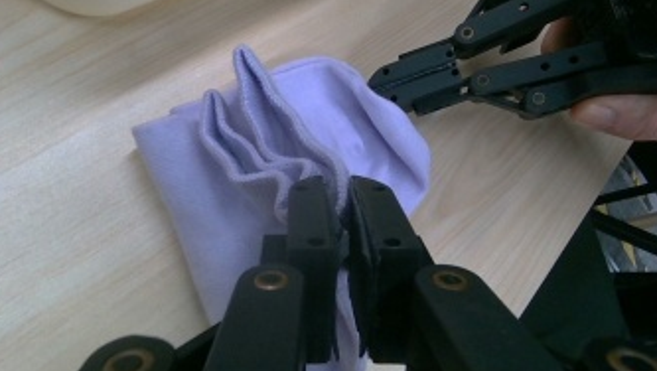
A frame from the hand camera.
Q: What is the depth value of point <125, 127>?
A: Depth: 6 in.
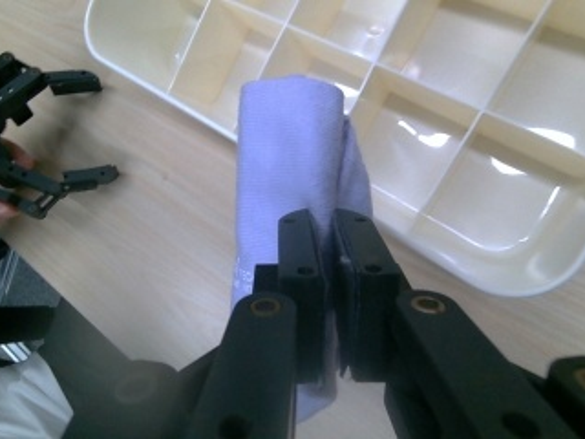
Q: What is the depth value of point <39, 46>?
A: Depth: 15 in.
